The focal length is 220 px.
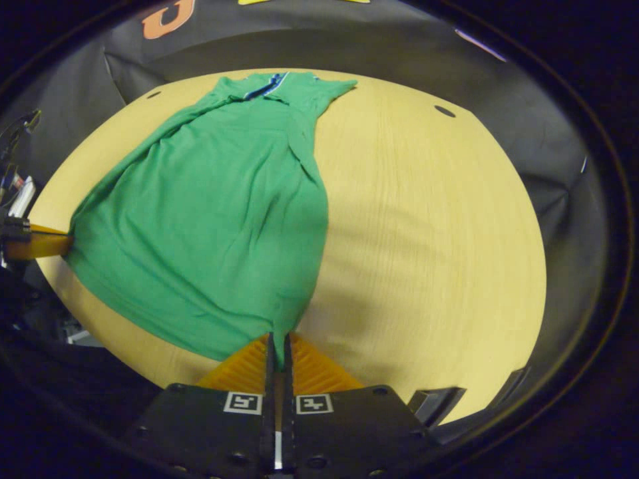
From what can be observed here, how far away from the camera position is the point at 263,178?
18.1 cm

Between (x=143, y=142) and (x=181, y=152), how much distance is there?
0.091m

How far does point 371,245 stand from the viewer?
16.1 cm

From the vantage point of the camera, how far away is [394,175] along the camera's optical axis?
0.199m

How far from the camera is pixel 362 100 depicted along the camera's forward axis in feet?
0.954

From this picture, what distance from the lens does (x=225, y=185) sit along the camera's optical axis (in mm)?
176

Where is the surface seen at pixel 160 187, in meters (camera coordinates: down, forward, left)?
(-0.063, 0.168, 0.160)

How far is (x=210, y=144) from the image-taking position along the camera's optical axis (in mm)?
205

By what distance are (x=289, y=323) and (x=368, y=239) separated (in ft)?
0.298

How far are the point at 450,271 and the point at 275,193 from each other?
0.552 feet

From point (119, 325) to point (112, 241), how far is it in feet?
0.321

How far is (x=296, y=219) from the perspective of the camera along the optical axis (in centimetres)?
16.5

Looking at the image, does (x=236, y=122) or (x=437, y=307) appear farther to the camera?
(x=236, y=122)

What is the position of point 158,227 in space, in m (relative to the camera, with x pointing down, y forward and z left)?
(-0.013, 0.151, 0.143)

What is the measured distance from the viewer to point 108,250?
0.133 metres

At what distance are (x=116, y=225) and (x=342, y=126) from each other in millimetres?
296

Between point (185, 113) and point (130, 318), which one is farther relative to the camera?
point (185, 113)

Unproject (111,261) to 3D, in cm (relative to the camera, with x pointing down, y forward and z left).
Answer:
(2.3, 13.0, 19.7)

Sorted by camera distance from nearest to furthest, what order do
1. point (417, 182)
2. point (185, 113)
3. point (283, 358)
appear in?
point (283, 358) < point (417, 182) < point (185, 113)

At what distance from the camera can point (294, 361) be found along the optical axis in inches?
3.95

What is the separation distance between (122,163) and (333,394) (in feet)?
1.120

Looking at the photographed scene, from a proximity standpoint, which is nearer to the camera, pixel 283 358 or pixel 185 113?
pixel 283 358

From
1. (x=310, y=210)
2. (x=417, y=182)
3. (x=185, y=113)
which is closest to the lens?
(x=310, y=210)
